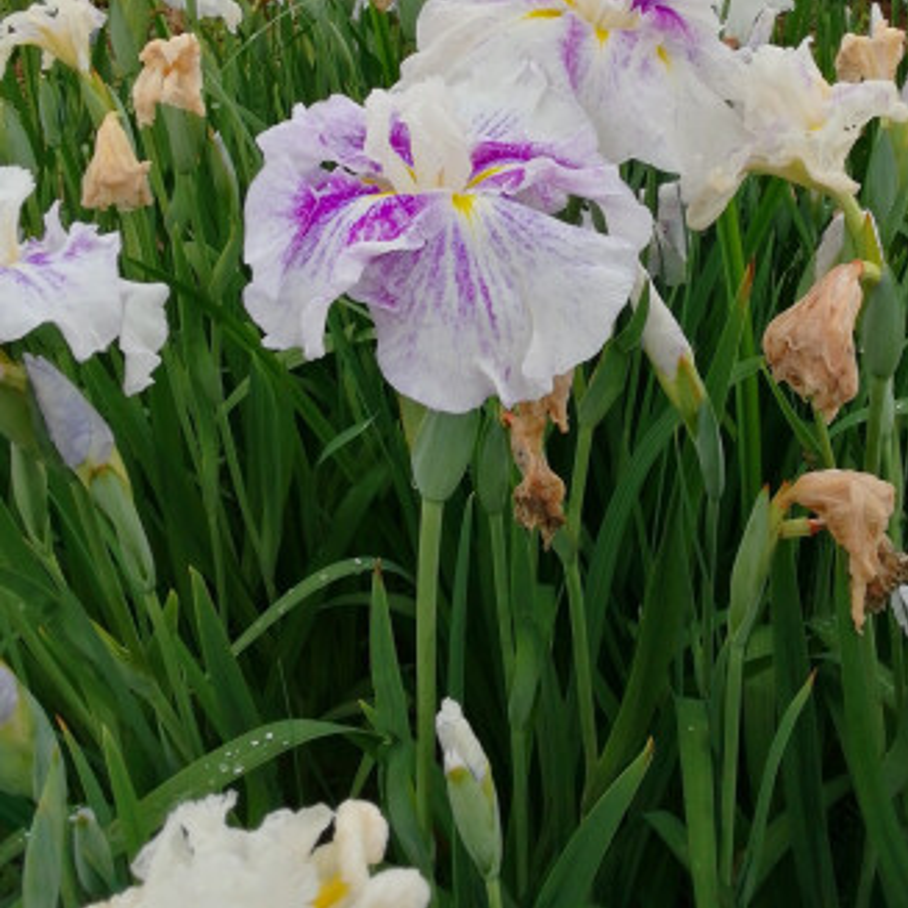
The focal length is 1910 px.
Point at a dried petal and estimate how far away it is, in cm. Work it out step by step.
Pixel: (534, 459)
Endpoints: (545, 545), (559, 376)
Size in the image = √((559 − 545)² + (545 − 376)²) = 170 px
Actual size ≈ 6.8 cm
Depth = focal length × actual size ÷ size in the image = 1910 × 6.8 ÷ 170 = 76.4 cm
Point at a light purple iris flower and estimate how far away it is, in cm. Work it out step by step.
Pixel: (442, 237)
Endpoints: (248, 204), (634, 270)
Size in the image = √((634 − 248)² + (270 − 204)²) = 392 px
Actual size ≈ 14.2 cm
Depth = focal length × actual size ÷ size in the image = 1910 × 14.2 ÷ 392 = 69.2 cm
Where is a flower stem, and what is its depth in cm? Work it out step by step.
Pixel: (426, 659)
Endpoints: (429, 501), (429, 845)
Size in the image = 845 − 501 = 344 px
Actual size ≈ 13.1 cm
Depth = focal length × actual size ÷ size in the image = 1910 × 13.1 ÷ 344 = 72.7 cm
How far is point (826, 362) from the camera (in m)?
0.747
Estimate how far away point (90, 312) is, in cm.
75.8
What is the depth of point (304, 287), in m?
0.689
